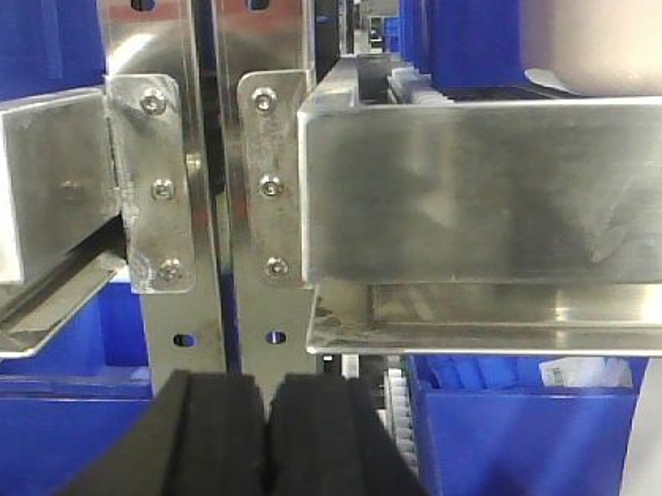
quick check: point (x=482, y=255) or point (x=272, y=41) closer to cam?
point (x=482, y=255)
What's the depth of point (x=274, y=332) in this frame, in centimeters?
45.5 cm
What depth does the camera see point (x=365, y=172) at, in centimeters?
28.3 cm
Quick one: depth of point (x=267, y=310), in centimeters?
44.7 cm
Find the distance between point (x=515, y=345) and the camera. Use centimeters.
31.3 cm
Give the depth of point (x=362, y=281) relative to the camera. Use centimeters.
29.5 cm
